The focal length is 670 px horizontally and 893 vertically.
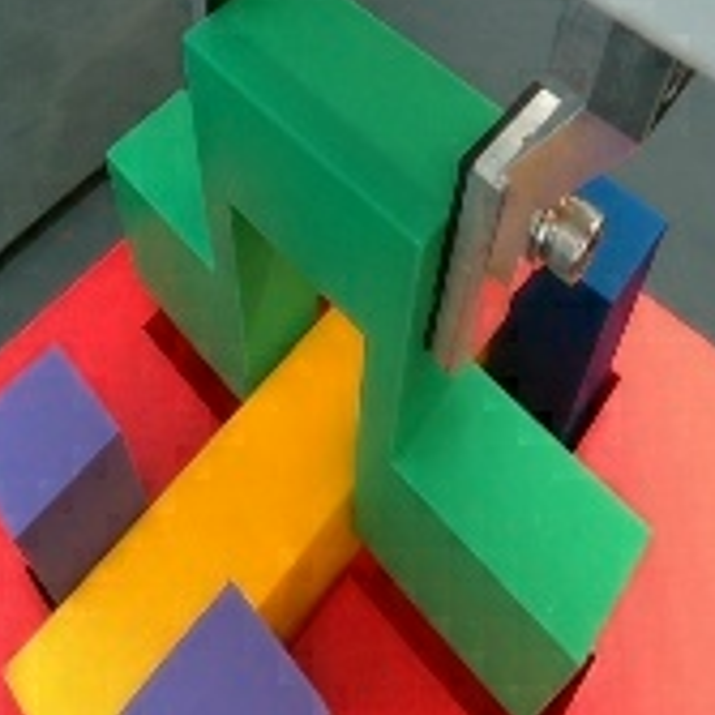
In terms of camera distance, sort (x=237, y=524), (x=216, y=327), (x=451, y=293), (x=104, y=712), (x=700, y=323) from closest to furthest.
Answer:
(x=451, y=293)
(x=104, y=712)
(x=237, y=524)
(x=216, y=327)
(x=700, y=323)

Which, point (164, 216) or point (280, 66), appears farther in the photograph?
point (164, 216)

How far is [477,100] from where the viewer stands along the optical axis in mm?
132

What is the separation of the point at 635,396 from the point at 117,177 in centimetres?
17.6

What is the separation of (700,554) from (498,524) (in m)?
0.084

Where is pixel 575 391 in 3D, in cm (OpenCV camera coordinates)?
(6.2, 0.7, 19.8)

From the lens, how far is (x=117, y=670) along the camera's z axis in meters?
0.158

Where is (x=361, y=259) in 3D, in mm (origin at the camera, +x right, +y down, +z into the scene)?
(1, -14, 129)

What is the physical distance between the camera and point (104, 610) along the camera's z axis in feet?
0.538

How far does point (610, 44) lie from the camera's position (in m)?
0.094

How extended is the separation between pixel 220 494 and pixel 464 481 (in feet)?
0.214

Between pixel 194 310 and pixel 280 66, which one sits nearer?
pixel 280 66

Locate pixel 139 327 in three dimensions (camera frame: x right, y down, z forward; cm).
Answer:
(-8.0, -0.8, 23.9)

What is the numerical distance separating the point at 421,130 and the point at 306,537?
0.086 m

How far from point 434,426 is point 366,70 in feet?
0.219

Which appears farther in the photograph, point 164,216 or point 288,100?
point 164,216

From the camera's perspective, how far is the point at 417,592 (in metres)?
0.187

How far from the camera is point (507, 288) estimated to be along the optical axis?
4.95 inches

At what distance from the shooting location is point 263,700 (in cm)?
13.0

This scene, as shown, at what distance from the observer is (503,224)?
11.2 cm

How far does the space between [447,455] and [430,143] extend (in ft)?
0.202

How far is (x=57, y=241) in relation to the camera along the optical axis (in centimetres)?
33.4

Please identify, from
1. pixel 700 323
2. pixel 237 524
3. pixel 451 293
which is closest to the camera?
pixel 451 293
